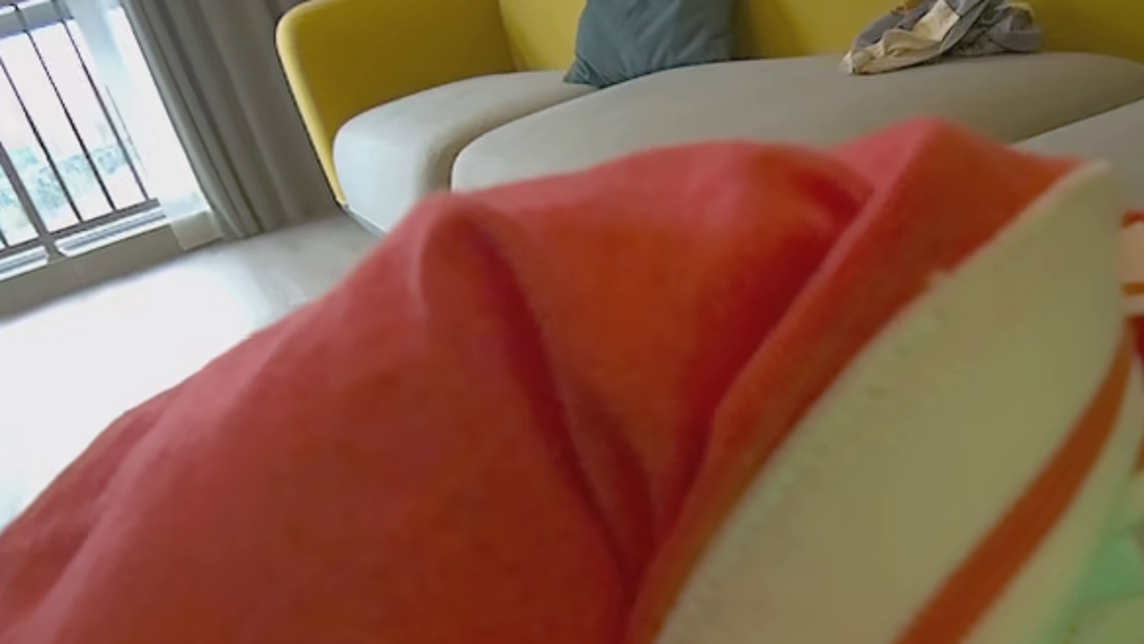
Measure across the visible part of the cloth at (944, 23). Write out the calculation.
Real span ≈ 18.7 cm
Endpoints: (857, 35), (1030, 12)
Span in the image = √((1030 − 857)² + (35 − 12)²) = 175 px
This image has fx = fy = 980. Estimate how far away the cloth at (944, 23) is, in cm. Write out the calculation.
Depth = focal length × real span / span in the image = 980 × 18.7 / 175 = 104.7 cm
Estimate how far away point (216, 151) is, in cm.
321.9
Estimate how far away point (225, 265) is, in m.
2.93
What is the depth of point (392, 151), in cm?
203.8
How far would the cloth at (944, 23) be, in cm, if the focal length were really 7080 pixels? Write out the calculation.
Depth = focal length × real span / span in the image = 7080 × 18.7 / 175 = 756.5 cm
